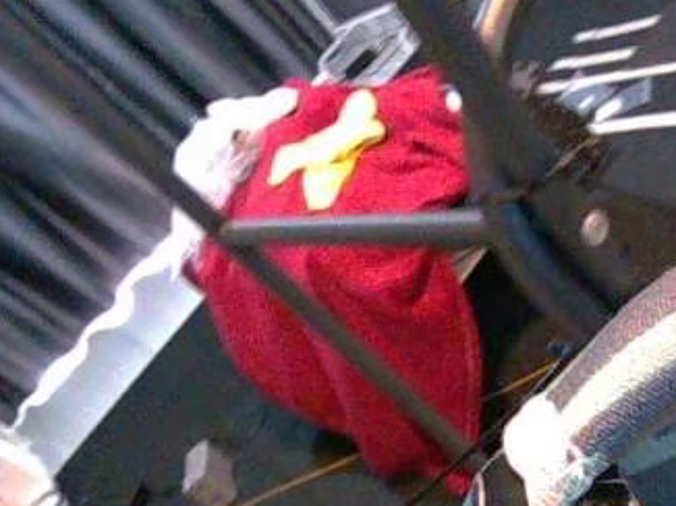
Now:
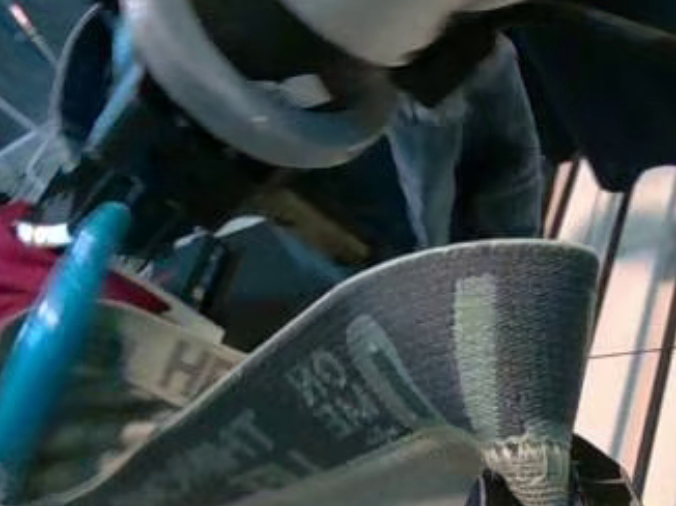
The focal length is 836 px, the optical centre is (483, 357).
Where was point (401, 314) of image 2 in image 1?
moved
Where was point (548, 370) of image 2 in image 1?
moved
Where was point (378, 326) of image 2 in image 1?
moved
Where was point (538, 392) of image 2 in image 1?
moved
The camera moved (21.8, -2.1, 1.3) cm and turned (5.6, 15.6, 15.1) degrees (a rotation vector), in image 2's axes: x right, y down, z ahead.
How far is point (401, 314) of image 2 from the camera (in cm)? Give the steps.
Same point in image 1: it moved, so can't triangulate
Estimated depth ≈ 9.7 cm
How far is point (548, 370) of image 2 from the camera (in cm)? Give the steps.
Same point in image 1: it moved, so can't triangulate
Estimated depth ≈ 9.0 cm
